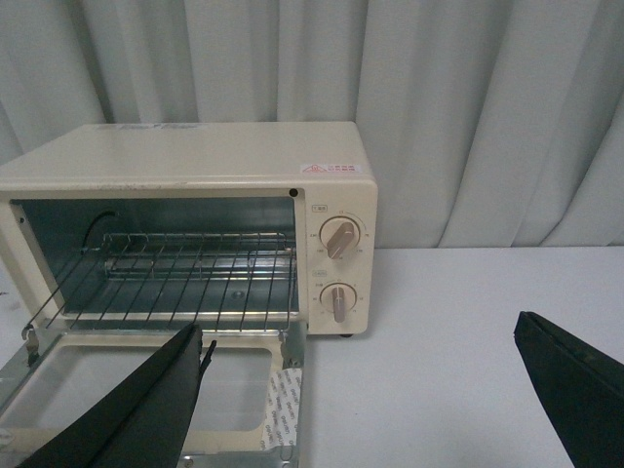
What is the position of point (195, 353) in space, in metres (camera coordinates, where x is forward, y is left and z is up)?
(0.096, 0.029, -0.028)

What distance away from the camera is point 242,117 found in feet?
1.63

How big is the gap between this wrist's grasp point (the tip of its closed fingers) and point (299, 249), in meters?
0.27

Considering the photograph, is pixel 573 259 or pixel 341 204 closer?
pixel 341 204

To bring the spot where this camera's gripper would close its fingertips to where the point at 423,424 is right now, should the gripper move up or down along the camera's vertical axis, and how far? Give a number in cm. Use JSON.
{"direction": "down", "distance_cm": 15.2}

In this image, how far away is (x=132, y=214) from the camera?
53.9 cm

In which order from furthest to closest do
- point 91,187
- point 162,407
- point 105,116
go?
point 105,116 > point 91,187 > point 162,407

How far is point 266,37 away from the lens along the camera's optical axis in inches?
17.73

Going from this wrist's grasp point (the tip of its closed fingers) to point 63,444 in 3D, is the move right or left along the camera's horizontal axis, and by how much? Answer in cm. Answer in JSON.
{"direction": "left", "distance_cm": 4.8}

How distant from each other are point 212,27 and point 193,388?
1.455ft

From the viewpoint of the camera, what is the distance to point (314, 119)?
50.4cm

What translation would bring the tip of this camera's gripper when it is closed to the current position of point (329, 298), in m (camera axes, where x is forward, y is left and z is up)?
(0.296, -0.009, -0.039)

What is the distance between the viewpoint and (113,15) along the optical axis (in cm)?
44.6

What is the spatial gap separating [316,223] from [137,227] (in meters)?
0.32

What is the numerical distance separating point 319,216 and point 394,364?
194 millimetres

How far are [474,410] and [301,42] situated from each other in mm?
436

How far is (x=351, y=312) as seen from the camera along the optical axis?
40.7cm

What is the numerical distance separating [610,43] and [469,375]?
414 millimetres

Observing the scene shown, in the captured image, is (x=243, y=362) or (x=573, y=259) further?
(x=573, y=259)

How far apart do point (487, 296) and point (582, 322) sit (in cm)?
11.1

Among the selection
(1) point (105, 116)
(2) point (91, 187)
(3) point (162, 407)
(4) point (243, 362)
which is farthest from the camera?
(1) point (105, 116)

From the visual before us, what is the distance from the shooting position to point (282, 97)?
48.5cm

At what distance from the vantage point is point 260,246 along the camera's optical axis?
1.748ft

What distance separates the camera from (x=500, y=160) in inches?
20.05

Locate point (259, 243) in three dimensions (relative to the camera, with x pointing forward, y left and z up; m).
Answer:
(0.537, 0.073, -0.006)

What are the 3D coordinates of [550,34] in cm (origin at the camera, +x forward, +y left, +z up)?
(42.0, -26.0, 22.3)

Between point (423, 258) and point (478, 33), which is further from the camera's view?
point (423, 258)
